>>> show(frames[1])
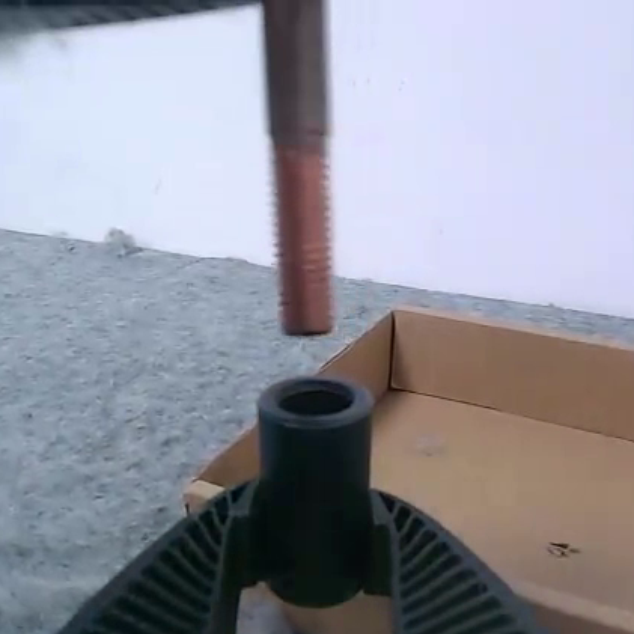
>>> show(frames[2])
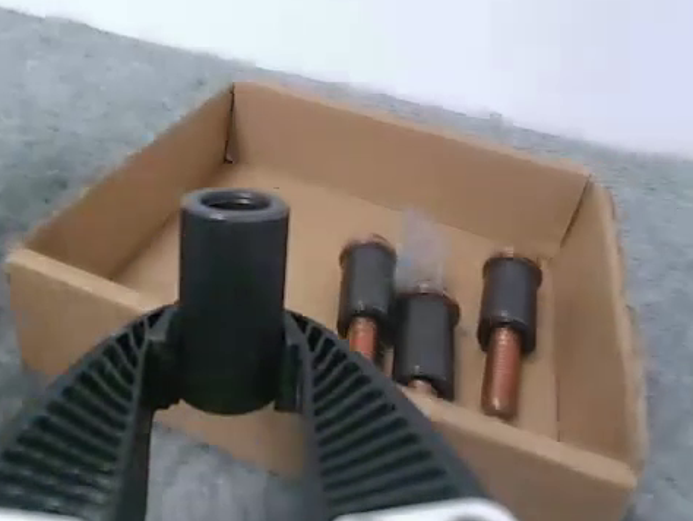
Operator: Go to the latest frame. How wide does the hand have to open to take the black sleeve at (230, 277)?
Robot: 1.8 centimeters
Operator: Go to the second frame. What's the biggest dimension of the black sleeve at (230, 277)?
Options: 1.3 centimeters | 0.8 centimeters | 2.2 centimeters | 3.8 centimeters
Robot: 3.8 centimeters
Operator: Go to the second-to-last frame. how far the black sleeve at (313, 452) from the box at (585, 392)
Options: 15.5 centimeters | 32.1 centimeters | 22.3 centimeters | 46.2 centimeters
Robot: 22.3 centimeters
